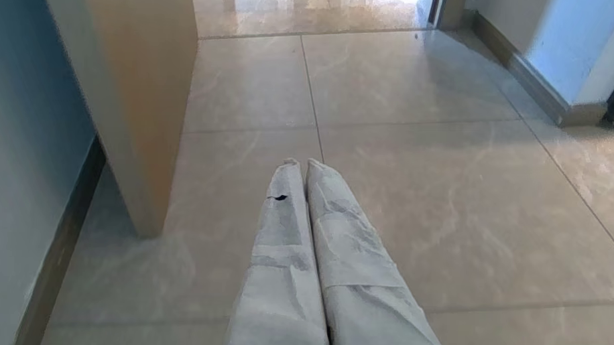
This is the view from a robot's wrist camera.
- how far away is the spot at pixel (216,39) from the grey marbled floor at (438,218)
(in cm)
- 113.8 cm
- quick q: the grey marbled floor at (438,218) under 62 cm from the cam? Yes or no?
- No
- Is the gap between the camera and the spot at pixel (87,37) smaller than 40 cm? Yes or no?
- No
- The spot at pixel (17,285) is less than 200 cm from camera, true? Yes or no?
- Yes
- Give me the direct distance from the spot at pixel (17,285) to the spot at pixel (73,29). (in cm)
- 45.9 cm
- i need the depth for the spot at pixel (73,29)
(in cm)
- 63.4 cm
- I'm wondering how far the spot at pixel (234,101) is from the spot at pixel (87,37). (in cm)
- 76.5 cm
